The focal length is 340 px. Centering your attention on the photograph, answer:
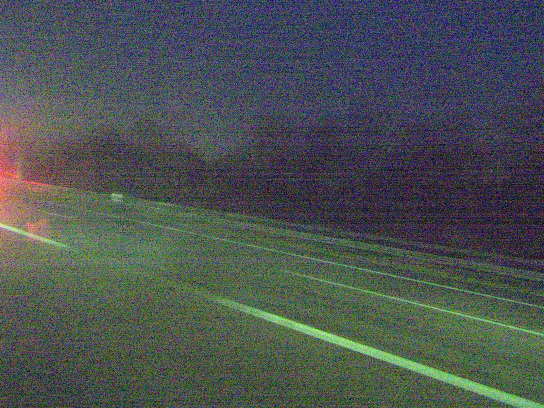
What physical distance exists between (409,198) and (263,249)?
43.8 ft

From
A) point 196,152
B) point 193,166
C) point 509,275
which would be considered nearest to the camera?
point 509,275

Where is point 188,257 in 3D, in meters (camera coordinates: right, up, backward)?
(-2.30, -1.43, -9.32)

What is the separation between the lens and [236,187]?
30040 mm

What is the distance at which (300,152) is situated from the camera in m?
26.8

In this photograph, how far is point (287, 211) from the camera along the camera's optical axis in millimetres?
25392

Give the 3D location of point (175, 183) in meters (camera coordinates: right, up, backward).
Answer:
(-8.39, 1.75, -29.45)

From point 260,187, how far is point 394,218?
1195 centimetres

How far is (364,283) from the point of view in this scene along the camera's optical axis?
9074mm

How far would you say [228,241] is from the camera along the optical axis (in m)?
15.2

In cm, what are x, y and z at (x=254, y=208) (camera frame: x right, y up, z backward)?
(-132, -31, -2546)

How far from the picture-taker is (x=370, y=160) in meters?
25.1

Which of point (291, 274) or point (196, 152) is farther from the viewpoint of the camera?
point (196, 152)

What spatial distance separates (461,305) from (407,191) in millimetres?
16424

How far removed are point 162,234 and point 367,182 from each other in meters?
16.1

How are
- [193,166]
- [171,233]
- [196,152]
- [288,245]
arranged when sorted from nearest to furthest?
1. [171,233]
2. [288,245]
3. [193,166]
4. [196,152]

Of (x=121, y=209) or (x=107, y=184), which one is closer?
(x=121, y=209)

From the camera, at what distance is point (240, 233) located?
19375 millimetres

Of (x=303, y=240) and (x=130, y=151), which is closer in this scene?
(x=303, y=240)

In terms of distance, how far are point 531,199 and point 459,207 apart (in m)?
5.91

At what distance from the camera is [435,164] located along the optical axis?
22675mm

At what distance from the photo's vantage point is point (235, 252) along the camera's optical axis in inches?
455

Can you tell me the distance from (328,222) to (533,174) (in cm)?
1195
